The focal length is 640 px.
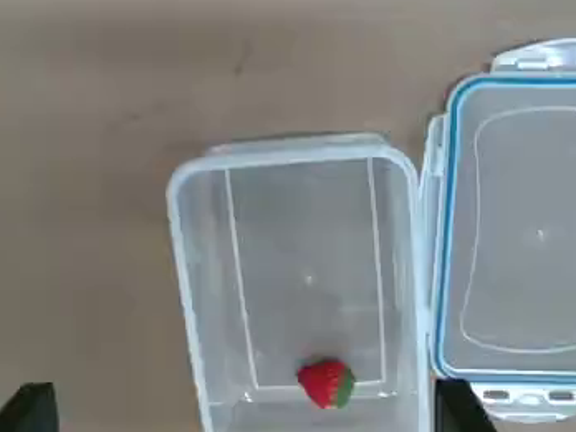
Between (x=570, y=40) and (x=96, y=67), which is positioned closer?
(x=570, y=40)

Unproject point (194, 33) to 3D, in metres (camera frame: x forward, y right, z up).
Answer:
(0.365, -0.054, 0.106)

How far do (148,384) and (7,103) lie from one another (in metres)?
0.210

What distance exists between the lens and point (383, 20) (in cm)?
35.6

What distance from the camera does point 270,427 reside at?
0.437m

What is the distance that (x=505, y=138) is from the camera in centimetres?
37.2

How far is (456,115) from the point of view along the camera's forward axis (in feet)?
1.198

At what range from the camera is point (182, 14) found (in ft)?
1.186

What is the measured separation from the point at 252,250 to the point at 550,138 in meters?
0.192

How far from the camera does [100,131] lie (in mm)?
390

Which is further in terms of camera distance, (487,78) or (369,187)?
(369,187)

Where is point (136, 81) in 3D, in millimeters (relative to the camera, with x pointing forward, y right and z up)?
(378, -91, 81)

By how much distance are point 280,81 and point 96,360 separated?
0.230 metres

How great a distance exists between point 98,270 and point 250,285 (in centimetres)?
10.0

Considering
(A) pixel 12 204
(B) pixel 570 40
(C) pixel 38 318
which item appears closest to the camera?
(B) pixel 570 40

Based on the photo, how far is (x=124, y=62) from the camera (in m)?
0.374

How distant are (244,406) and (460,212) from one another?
0.634 feet

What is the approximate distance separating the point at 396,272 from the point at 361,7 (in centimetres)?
16.4

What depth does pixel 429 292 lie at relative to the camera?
1.334 feet

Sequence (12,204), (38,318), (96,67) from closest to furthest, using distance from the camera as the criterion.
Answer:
(96,67)
(12,204)
(38,318)

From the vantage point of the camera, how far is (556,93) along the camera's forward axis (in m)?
0.359

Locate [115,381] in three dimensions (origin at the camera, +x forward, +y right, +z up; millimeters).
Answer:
(453, -120, -113)

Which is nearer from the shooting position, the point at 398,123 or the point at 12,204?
the point at 398,123
